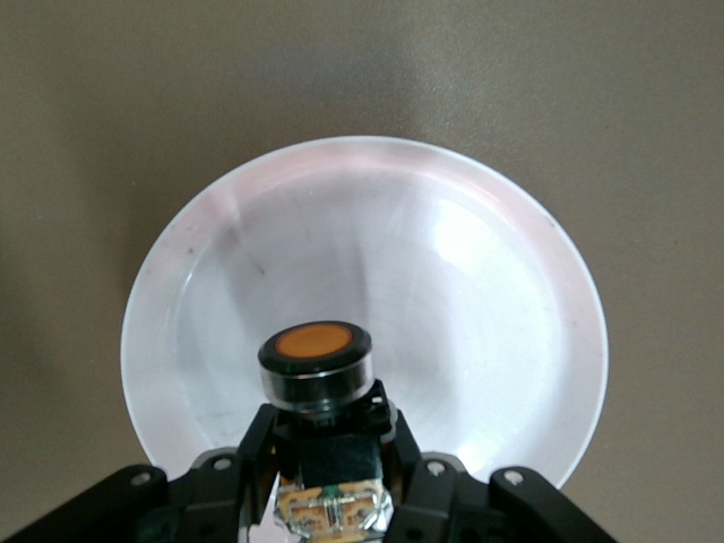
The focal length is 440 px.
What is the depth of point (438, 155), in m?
0.147
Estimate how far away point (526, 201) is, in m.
0.151
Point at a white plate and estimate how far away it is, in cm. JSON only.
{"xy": [398, 238], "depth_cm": 16.7}
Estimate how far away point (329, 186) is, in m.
0.160
